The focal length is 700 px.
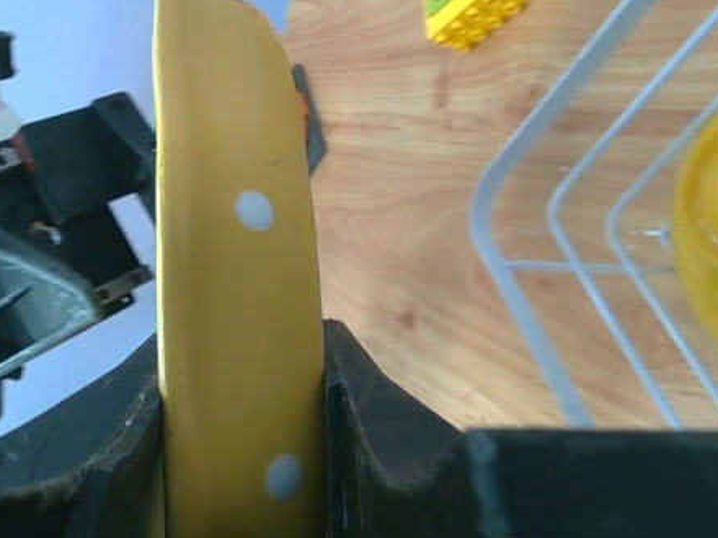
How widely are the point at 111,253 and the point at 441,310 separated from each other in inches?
9.13

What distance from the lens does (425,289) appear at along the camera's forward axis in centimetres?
49.9

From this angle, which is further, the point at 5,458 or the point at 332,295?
the point at 332,295

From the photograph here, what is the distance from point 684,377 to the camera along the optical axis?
332mm

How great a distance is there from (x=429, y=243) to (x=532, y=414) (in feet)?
0.48

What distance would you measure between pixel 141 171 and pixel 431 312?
236 millimetres

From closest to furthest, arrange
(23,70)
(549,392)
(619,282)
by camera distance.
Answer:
1. (619,282)
2. (549,392)
3. (23,70)

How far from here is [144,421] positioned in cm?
8.7

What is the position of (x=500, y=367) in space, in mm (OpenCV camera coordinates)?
(83, 58, 429)

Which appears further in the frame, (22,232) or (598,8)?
(598,8)

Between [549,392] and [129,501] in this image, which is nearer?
[129,501]

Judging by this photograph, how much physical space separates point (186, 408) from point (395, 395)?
29 millimetres

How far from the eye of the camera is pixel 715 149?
0.25 m

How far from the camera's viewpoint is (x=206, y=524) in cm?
9.5

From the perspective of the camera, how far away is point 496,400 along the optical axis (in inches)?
16.83

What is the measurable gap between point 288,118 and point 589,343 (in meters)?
0.30

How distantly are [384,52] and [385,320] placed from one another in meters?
0.22

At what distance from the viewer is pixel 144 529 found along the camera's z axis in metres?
0.09

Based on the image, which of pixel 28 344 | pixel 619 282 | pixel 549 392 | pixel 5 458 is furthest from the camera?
pixel 549 392

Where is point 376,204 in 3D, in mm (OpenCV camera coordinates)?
(13, -52, 568)

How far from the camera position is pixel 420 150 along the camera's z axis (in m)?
0.52

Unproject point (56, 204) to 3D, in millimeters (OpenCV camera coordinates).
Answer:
(-142, -30, 315)

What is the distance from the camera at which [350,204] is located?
0.60 metres
